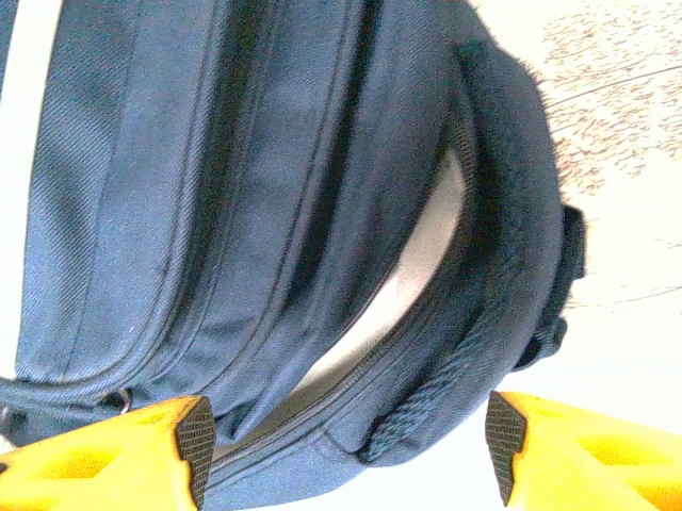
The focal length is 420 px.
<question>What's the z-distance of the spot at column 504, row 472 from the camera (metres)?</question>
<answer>~0.085 m</answer>
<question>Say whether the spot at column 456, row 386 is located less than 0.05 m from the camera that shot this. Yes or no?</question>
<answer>no</answer>
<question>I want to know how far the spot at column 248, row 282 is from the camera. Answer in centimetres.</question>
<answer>~14.0 cm</answer>
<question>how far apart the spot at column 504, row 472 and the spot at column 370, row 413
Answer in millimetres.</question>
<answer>~58 mm</answer>
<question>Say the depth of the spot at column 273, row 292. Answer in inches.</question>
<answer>~5.6 in</answer>
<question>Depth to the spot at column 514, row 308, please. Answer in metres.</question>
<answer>~0.126 m</answer>
